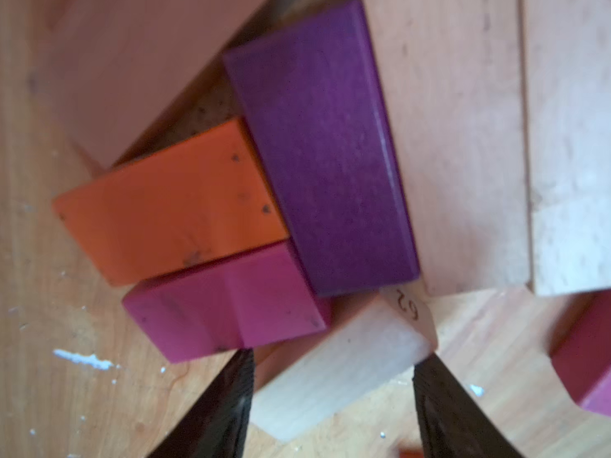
What's the offset between my fingertips and the purple wooden block at (x=321, y=146), per axis of my own frame? Give it in metres. Left 0.00 m / up 0.07 m / back 0.00 m.
Are my finger tips less than 0.2 m off from the orange wooden block at (x=170, y=201)? Return a boolean. True
So how far away from us is the plain wooden block at (x=333, y=370) in this picture? Give it in metres. 0.09 m.
